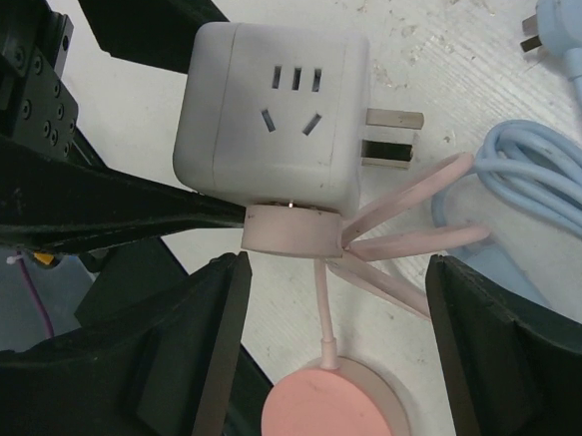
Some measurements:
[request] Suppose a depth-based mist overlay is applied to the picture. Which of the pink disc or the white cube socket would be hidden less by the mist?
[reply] The white cube socket
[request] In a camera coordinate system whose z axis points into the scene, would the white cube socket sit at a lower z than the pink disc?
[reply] Yes
